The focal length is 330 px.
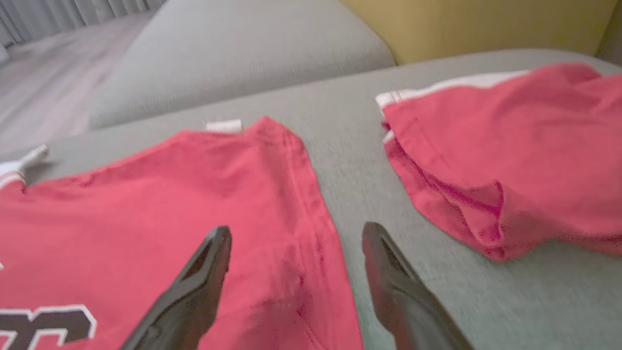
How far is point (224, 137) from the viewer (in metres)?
0.245

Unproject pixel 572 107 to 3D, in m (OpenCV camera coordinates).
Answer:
(0.171, -0.044, 0.224)

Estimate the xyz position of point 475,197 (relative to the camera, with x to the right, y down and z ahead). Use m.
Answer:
(0.084, 0.012, 0.173)

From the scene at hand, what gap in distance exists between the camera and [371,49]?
579 mm

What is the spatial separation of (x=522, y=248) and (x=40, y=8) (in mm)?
4130

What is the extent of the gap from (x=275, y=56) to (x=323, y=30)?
0.116 metres

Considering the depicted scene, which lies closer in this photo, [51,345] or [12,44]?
[51,345]

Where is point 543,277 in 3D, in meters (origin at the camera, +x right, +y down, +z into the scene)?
(0.118, 0.052, 0.165)

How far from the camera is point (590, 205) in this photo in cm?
16.0

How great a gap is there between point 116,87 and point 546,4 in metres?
0.683

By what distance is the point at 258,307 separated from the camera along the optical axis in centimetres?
13.5

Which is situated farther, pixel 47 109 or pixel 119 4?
pixel 119 4

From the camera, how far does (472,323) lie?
15.1cm

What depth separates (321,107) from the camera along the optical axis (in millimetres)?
332

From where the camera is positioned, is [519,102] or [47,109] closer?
[519,102]

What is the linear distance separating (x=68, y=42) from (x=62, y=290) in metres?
3.322

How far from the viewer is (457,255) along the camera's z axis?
0.179 m

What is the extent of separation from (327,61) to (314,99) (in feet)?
0.739

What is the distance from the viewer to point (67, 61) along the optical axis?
2.191 meters

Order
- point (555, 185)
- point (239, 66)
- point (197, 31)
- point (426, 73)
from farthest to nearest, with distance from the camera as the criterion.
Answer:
point (197, 31) → point (239, 66) → point (426, 73) → point (555, 185)

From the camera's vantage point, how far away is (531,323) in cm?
14.9

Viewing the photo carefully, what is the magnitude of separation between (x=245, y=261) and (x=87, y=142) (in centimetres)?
30.7

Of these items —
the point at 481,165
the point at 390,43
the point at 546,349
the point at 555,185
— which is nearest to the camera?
the point at 546,349
